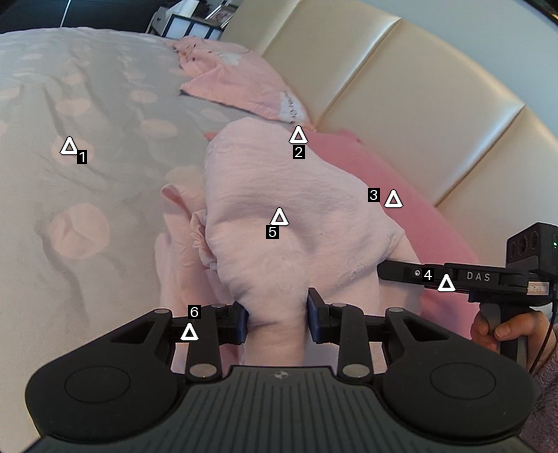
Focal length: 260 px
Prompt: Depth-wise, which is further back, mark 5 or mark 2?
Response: mark 2

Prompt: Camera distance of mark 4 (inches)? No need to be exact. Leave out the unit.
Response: 9

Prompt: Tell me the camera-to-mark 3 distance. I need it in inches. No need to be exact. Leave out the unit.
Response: 16

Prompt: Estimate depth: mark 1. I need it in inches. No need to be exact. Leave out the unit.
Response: 10

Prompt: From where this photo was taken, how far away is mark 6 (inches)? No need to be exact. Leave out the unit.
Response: 4

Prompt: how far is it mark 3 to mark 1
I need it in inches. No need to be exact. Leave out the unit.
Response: 20

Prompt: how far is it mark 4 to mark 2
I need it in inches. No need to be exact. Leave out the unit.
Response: 15

